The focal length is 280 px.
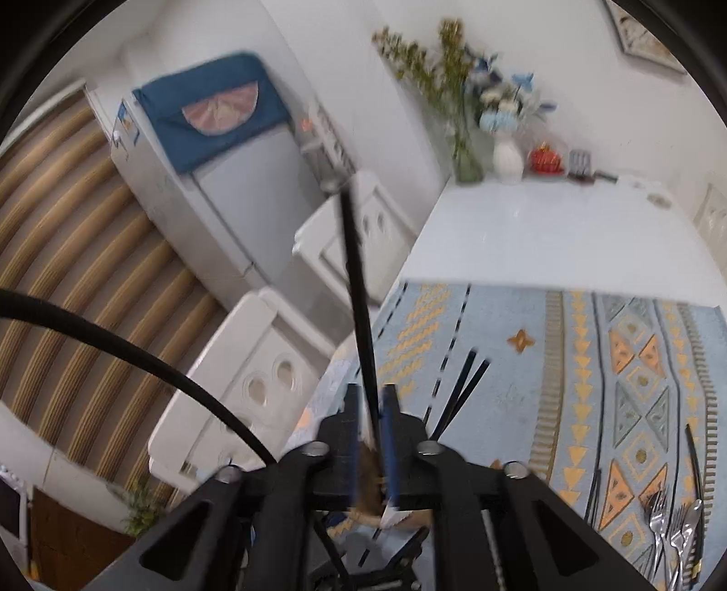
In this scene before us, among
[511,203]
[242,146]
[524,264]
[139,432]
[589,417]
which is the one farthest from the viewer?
[139,432]

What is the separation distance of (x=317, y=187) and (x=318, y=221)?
66.5 cm

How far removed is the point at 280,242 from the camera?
3.371ft

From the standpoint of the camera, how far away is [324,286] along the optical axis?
568 millimetres

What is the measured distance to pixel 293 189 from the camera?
1052 mm

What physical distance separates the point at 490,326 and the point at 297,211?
2.978ft

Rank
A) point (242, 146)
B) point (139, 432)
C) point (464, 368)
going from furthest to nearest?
point (139, 432), point (242, 146), point (464, 368)

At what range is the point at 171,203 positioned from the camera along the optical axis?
79.7 cm

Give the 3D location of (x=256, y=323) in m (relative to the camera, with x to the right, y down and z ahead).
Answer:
(-0.174, 0.043, 0.433)

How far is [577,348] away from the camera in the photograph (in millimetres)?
306

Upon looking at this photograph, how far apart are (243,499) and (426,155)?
86.5cm

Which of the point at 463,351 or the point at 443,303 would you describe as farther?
the point at 443,303

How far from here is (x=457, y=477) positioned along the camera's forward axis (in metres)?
0.06

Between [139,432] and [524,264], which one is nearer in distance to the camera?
[524,264]

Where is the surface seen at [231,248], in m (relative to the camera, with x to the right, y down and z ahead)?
(-0.450, -0.169, 0.879)

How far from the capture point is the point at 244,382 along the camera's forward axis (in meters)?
0.40

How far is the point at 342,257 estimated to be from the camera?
2.018ft

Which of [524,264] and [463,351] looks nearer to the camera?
[463,351]

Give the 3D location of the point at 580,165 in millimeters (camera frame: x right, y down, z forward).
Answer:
(620, -396, 570)

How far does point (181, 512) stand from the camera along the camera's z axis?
4.3 centimetres

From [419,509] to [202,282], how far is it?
150.3 centimetres

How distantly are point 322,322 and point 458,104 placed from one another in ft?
3.29

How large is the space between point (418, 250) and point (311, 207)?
0.67 metres
